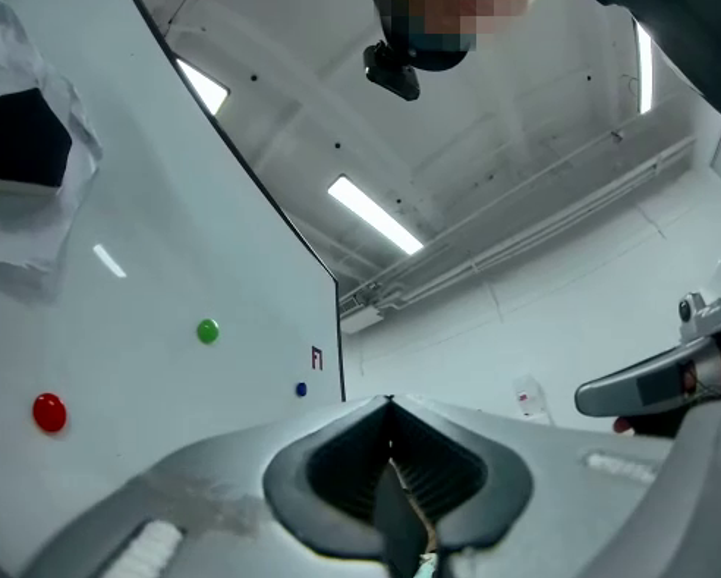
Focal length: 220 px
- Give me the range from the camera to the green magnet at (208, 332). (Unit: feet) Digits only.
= 0.9
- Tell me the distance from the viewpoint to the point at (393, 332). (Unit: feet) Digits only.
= 12.8
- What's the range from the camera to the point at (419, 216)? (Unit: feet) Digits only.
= 10.0
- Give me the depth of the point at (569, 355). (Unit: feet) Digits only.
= 6.4
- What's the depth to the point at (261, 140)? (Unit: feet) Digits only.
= 6.6
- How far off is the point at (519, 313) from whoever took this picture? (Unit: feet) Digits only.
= 8.4
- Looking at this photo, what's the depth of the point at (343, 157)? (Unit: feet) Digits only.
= 7.5
